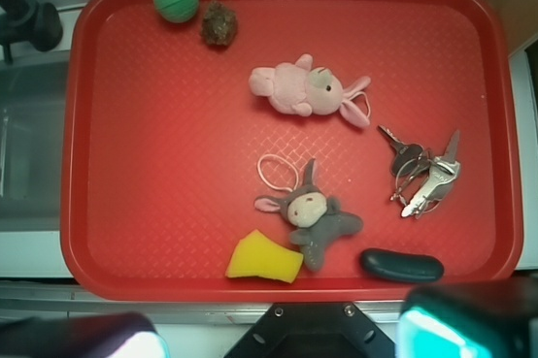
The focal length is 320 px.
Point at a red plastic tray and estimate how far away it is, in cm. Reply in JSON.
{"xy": [167, 178], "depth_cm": 28.1}
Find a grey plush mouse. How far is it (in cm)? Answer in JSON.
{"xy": [311, 215], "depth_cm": 24.3}
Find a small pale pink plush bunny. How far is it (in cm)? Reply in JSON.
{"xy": [304, 89], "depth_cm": 25.5}
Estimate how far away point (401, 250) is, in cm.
28.1
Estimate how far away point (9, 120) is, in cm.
28.3
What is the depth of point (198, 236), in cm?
28.0
